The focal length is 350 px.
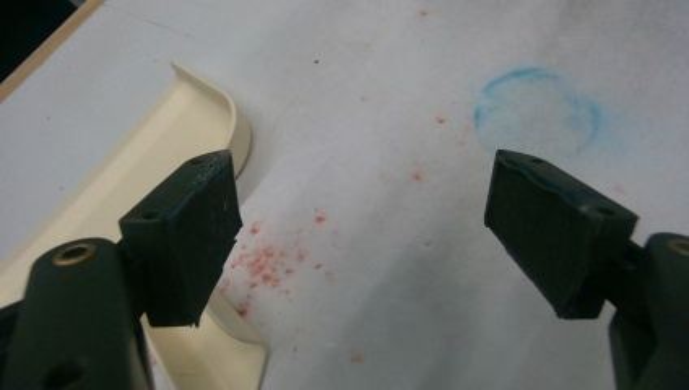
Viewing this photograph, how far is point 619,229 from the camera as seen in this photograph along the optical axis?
6.5 cm

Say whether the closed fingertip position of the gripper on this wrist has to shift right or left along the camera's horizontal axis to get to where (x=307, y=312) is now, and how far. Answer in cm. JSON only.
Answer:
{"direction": "left", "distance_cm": 1.9}

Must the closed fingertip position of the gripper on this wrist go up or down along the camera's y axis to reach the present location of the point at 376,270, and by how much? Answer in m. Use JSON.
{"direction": "down", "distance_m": 0.034}

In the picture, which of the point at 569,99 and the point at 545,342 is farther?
the point at 569,99

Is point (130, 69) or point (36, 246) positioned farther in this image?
point (130, 69)

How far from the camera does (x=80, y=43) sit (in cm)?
31.3

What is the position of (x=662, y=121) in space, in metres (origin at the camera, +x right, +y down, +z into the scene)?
(0.116, -0.027, 0.127)

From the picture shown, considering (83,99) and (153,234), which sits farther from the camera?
(83,99)

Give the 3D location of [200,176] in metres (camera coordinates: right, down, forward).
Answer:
(-0.037, -0.005, 0.091)

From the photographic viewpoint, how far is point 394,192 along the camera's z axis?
0.150 metres

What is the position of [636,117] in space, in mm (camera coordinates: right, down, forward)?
(109, -29, 131)

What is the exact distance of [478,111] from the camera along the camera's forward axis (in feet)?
0.503

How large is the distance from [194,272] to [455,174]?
10.5 cm

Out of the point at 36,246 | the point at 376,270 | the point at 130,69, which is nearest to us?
the point at 376,270

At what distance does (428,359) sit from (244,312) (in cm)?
7.6

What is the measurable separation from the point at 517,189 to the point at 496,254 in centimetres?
5.0

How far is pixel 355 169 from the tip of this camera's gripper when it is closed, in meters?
0.054

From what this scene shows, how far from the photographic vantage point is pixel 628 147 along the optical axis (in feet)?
0.418

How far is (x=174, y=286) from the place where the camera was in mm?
77

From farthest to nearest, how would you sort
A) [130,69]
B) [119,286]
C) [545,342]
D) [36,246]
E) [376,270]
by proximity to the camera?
[130,69] → [36,246] → [376,270] → [545,342] → [119,286]

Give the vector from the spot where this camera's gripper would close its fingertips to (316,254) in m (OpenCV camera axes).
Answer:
(-0.017, 0.030, 0.042)

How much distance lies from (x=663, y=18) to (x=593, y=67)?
3.4cm

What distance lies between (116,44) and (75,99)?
0.057 m

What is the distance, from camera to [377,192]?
0.152 meters

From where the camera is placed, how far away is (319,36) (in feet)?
0.686

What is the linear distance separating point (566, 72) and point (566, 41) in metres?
0.017

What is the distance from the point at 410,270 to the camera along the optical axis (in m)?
0.134
